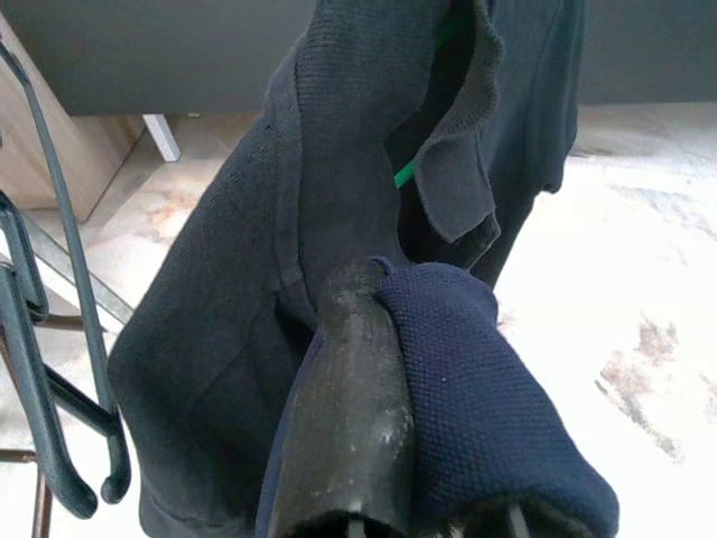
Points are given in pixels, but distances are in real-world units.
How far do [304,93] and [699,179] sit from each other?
1.344 m

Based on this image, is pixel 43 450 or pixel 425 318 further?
pixel 43 450

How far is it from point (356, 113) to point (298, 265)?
0.044 meters

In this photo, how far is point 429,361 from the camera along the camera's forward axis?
6.1 centimetres

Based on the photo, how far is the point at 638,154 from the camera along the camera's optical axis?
47.52 inches

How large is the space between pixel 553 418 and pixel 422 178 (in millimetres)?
90

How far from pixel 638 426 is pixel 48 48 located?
1362 mm

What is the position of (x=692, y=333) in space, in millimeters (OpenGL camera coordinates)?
(641, -125, -873)

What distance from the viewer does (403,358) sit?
0.209 feet

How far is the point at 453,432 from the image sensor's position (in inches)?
2.23

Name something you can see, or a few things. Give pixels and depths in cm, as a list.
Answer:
- navy garment [471, 393]: 5.8 cm

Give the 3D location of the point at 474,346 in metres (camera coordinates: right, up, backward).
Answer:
(0.016, -0.011, -0.064)

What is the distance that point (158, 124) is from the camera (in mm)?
1227

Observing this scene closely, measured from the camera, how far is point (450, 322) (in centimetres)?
6.7

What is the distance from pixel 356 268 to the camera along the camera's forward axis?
8.6 centimetres

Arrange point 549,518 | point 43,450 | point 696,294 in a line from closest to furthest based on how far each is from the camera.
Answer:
1. point 549,518
2. point 43,450
3. point 696,294

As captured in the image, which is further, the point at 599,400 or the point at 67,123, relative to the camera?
the point at 67,123

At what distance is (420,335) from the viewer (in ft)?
0.213
